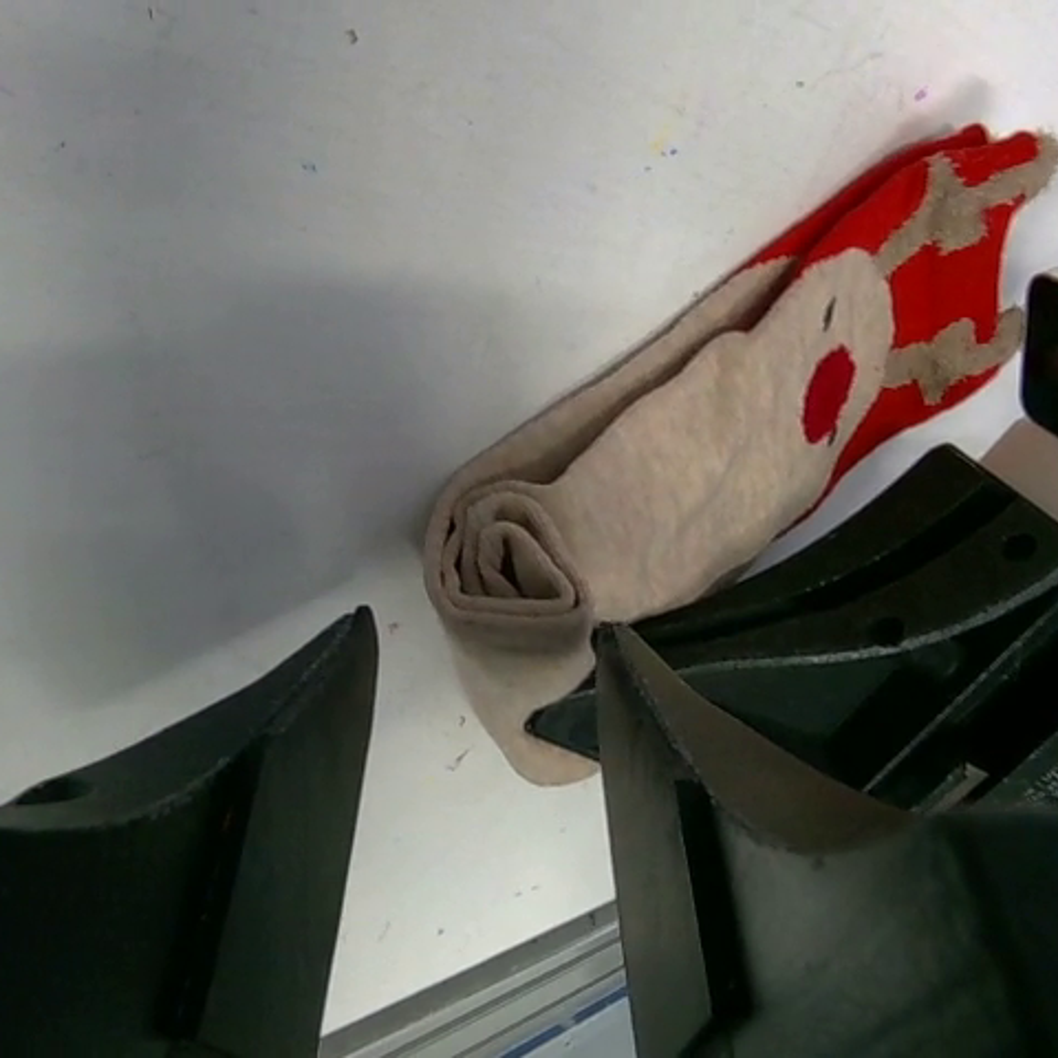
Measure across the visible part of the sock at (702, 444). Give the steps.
Actual size ≈ 16.7 cm
Edge pixels: (463, 682), (1016, 135)
Apparent size = √((1016 - 463)² + (682 - 135)²) = 778 px
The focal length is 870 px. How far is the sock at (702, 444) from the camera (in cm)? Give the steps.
Distance from the camera = focal length × actual size / apparent size = 870 × 16.7 / 778 = 18.7 cm
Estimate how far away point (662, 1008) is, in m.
0.081
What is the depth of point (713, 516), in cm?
19.6
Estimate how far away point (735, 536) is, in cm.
20.6
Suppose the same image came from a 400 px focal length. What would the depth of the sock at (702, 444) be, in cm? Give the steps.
Distance from the camera = focal length × actual size / apparent size = 400 × 16.7 / 778 = 8.6 cm
